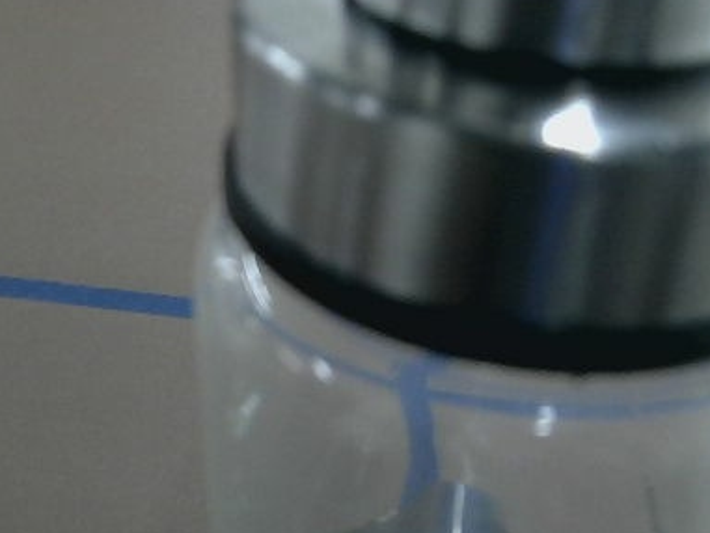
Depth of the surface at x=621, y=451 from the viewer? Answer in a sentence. The surface at x=621, y=451 sits about 24.8 centimetres away.
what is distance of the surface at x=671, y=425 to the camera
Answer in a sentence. It's about 25.8 centimetres away.
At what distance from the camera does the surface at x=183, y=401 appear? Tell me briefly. Roughly 25.4 centimetres.
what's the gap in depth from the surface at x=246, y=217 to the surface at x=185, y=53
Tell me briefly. Something like 10.7 centimetres.
